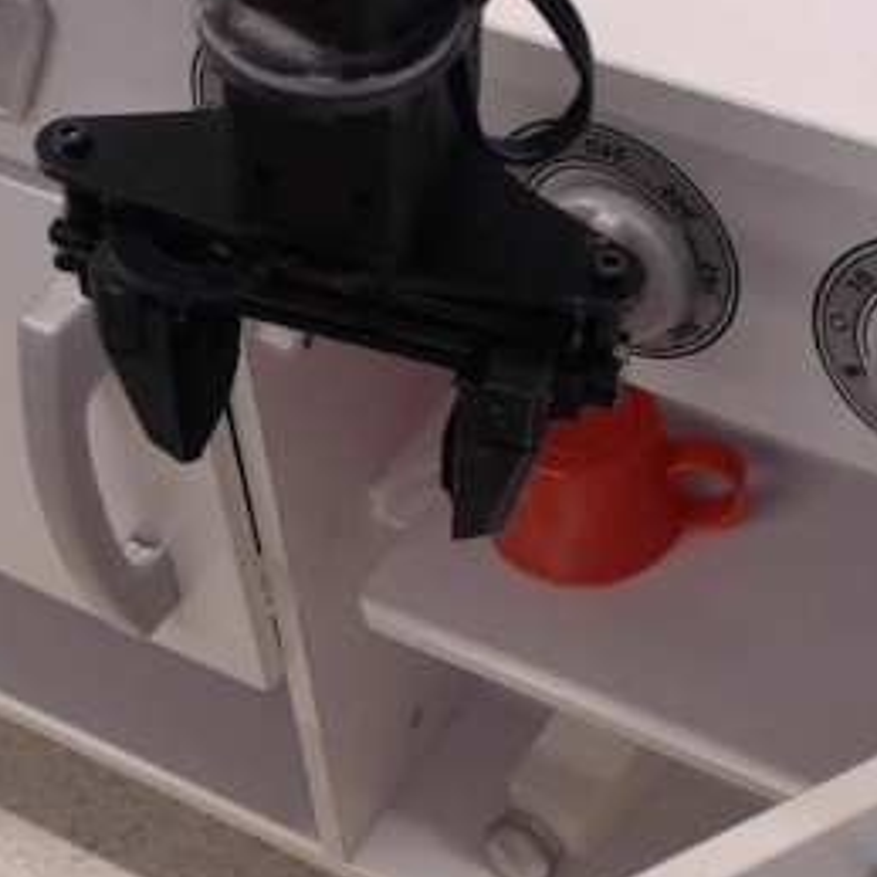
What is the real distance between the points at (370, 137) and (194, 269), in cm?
5.9
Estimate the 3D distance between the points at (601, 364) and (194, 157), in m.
0.076
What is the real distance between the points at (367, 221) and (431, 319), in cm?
3.2
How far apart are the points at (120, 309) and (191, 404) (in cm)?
3.2
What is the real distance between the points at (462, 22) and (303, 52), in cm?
2.4
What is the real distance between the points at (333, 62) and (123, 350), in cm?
8.7
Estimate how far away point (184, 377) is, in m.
0.368
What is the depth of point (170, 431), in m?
0.376
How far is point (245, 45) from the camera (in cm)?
29.2
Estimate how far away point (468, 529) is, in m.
0.376
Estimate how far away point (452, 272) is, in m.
0.330
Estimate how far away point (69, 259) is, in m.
0.358
